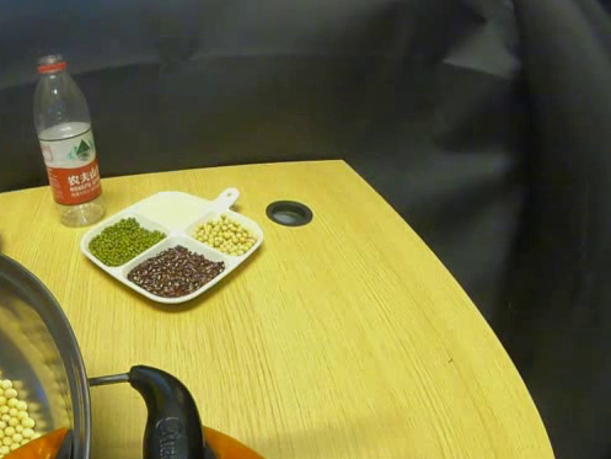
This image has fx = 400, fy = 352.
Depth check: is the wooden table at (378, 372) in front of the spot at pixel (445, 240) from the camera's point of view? yep
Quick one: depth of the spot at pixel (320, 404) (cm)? 26.1 cm
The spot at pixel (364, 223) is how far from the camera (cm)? 47.1 cm
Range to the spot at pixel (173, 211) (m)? 0.421 m
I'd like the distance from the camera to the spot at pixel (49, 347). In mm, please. 133 mm
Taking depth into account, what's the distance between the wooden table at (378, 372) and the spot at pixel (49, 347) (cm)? 24.2 cm
